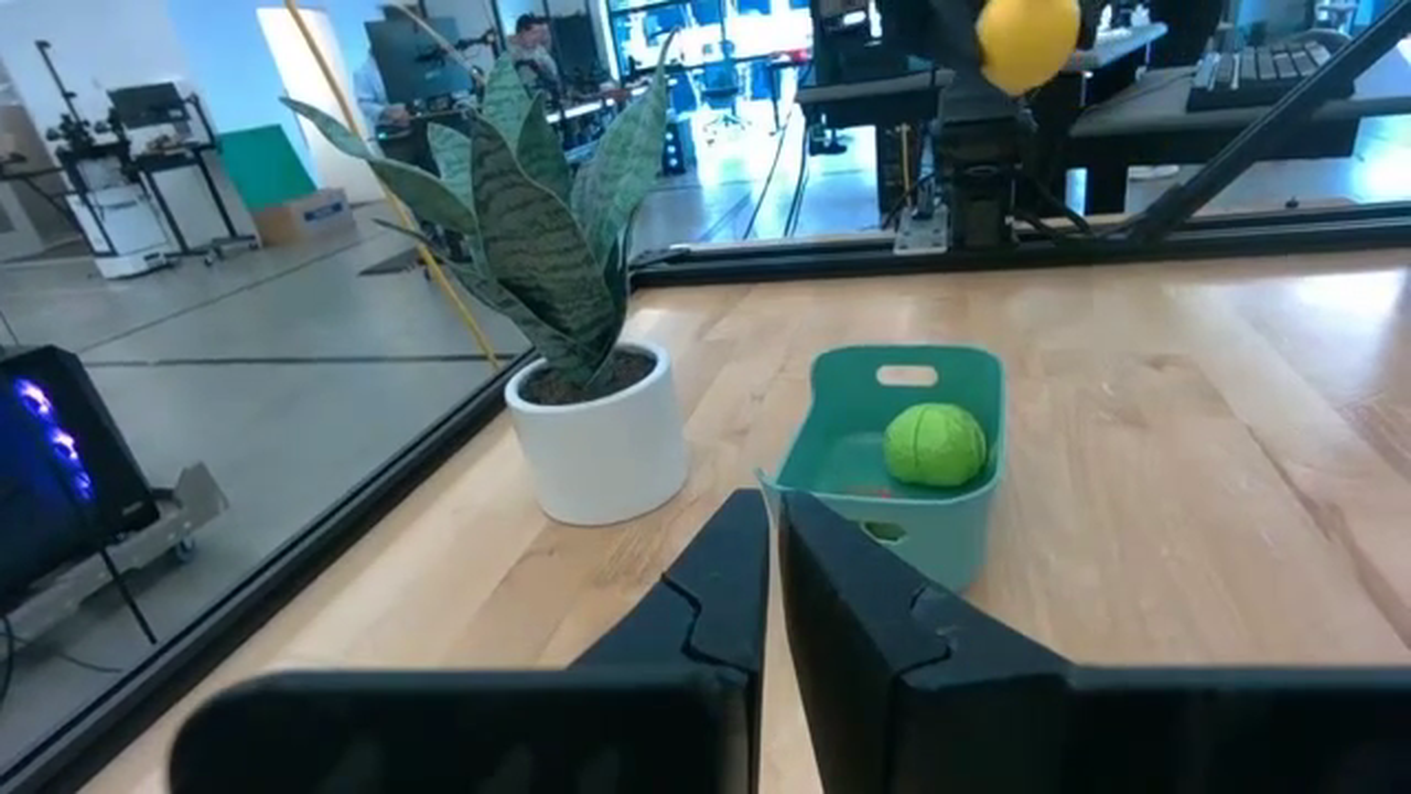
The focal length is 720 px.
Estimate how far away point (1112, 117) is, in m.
0.95
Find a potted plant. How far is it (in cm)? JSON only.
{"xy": [536, 219], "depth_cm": 31.3}
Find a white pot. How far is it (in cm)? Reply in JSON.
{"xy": [605, 444], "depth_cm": 37.7}
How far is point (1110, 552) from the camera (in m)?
0.32
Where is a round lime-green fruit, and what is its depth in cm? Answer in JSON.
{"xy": [933, 448], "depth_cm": 36.1}
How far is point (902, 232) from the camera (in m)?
0.75
